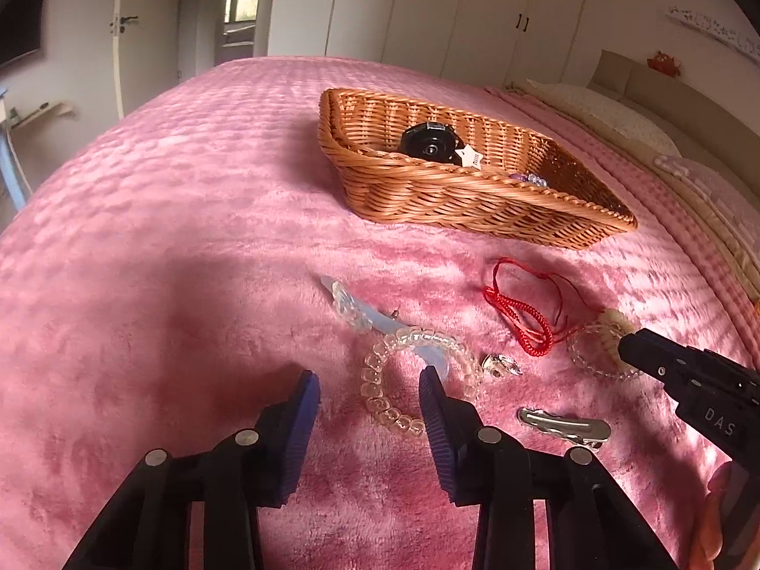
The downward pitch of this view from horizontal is 45 degrees.
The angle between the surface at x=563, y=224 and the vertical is 34 degrees.
